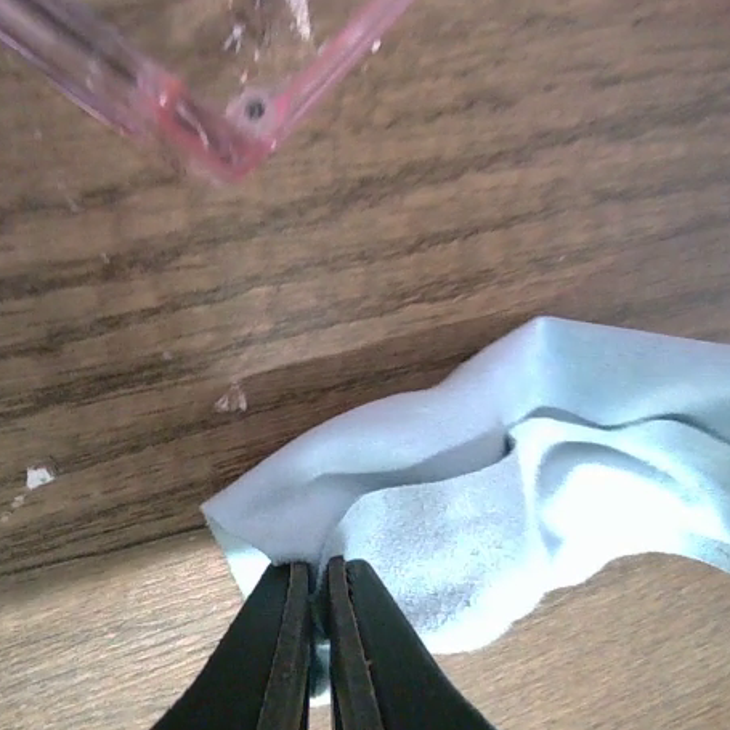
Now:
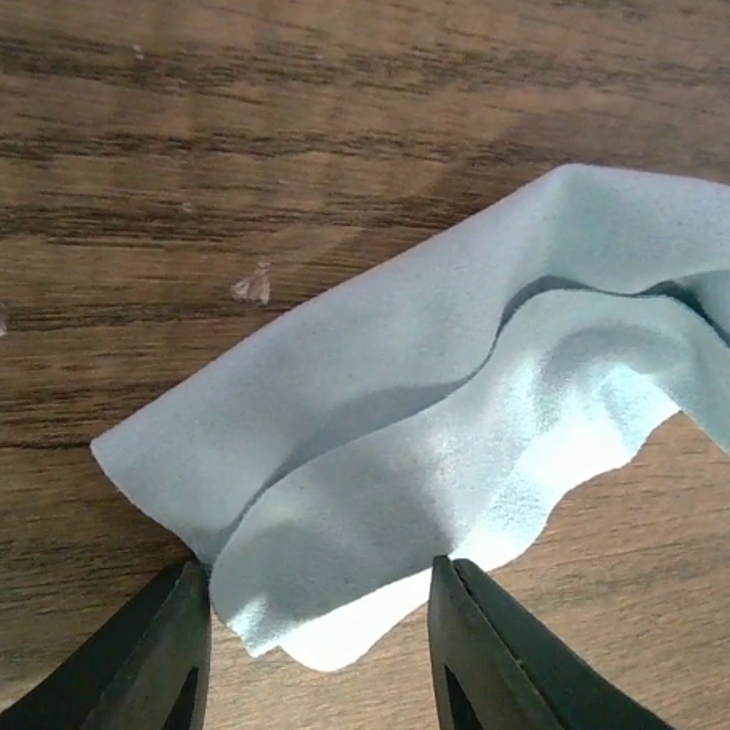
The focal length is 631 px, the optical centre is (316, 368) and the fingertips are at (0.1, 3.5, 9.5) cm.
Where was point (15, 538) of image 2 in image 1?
[93, 625]
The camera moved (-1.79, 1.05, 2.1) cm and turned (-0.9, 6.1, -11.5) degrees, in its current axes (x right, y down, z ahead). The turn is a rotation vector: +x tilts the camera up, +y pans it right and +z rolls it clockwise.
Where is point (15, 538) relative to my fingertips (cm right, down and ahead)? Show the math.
In image 1: (93, 625)
Lens distortion: small
Corrected for the turn = (93, 625) rotated by (0.9, -6.1, 11.5) degrees = (-33, 567)
Parallax in x = -33 - 15 = -48 px
Pixels from centre = -33 - 316 = -349 px
Depth = (focal length · move right - pixels from centre · move ahead) / parallax = (631 · (-1.79) - (-349) · 2.1) / (-48) = (-1129.49 - (-732.9)) / (-48) = -396.59 / (-48) = 8.3 cm
Right of the camera = (x - centre x) · depth / focal length = (15 - 316) · 8.3 / 631 = -4.0 cm
Down from the camera = (y - centre y) · depth / focal length = (538 - 368) · 8.3 / 631 = 2.2 cm
From the fingertips = (right, down, depth) - fingertips = (-4.0, 2.2, 8.3) - (0.1, 3.5, 9.5) = (-4.1, -1.3, -1.2) cm
Would the fingertips close on that exact spot? maybe
